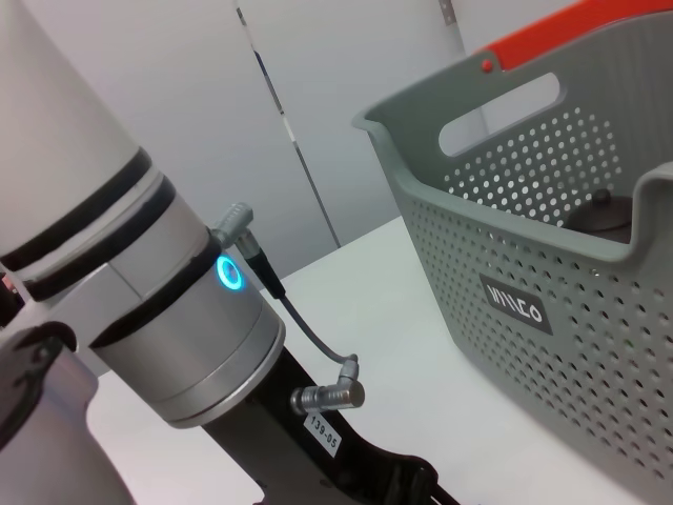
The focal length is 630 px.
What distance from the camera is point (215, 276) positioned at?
0.240 metres

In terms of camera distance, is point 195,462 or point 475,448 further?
point 195,462

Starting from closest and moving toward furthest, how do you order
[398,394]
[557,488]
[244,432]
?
[244,432]
[557,488]
[398,394]

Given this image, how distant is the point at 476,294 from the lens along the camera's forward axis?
0.361 m

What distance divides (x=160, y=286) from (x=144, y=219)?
2.4cm

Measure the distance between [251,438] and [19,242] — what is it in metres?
0.117

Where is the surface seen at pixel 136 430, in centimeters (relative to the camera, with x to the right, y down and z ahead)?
(-17.9, 15.2, 55.6)

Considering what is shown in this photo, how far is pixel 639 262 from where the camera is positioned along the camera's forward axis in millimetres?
220

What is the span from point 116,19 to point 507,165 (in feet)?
1.556

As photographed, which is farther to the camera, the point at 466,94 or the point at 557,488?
the point at 466,94

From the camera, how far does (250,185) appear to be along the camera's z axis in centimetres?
80.2

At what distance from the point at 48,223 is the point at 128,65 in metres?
0.584

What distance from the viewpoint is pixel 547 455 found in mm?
360

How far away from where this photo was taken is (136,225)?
21.7cm

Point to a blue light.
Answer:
(230, 274)

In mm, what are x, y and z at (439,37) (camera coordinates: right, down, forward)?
(120, -272, 798)

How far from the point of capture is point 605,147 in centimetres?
51.7

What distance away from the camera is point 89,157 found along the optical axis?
0.208 m
